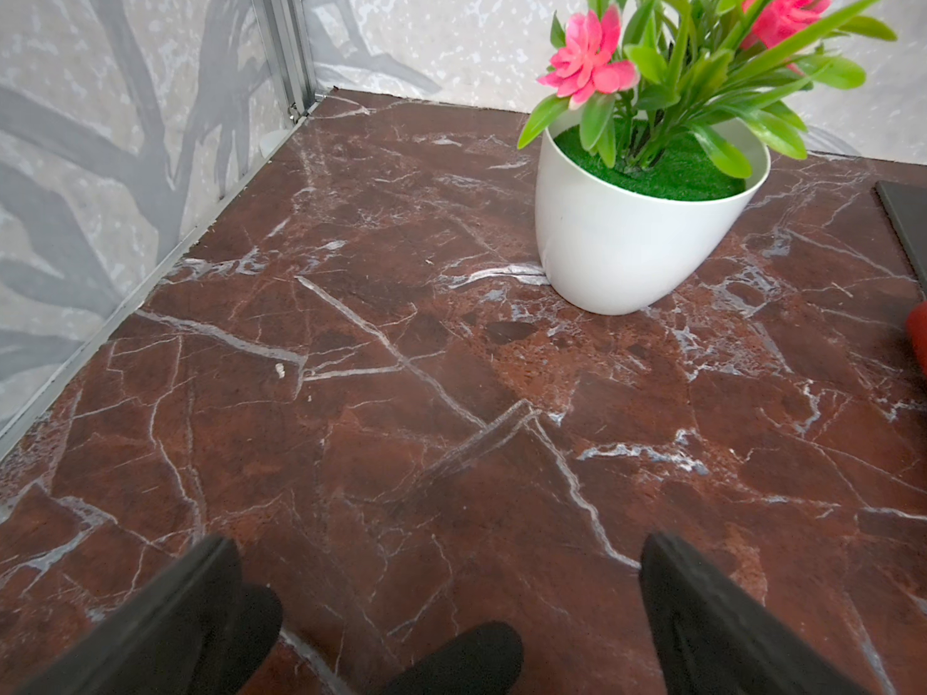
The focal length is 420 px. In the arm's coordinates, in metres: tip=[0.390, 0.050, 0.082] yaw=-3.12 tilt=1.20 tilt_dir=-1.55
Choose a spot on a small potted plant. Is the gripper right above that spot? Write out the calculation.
Small potted plant: at (640, 229)
Going straight down, the gripper lands at: (438, 616)
Gap right in the image: about 0.084 m
Gap up in the image: about 0.115 m
Image right, in the arm's axes = (cos(yaw), sin(yaw)) = (cos(-3.12), sin(-3.12)) = (-1.000, -0.022)
Image up, in the arm's axes = (-sin(yaw), cos(yaw)) = (0.022, -1.000)
Move = gap right * image right + gap up * image up = 0.084 * (-1.000, -0.022) + 0.115 * (0.022, -1.000) = (-0.081, -0.117) m
Target = tip + move = (0.390, 0.050) + (-0.081, -0.117) = (0.309, -0.067) m
Distance to move = sqrt((-0.081)^2 + (-0.117)^2) = 0.142 m
Lined up (within 0.02 m)? 0.142 >= 0.02, so no
